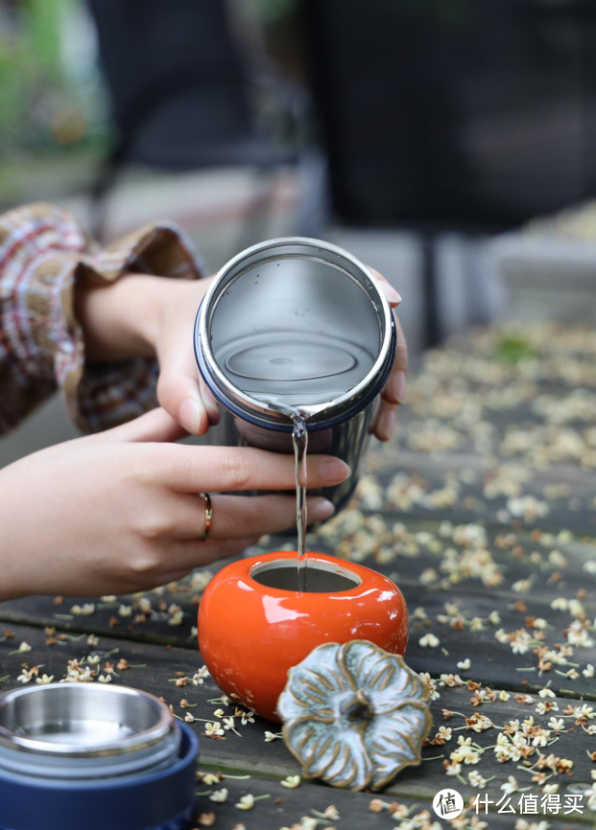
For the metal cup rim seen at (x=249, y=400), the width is 7.2 centimetres.
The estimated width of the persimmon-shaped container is 7.5 centimetres.
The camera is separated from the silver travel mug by 59.1 centimetres.
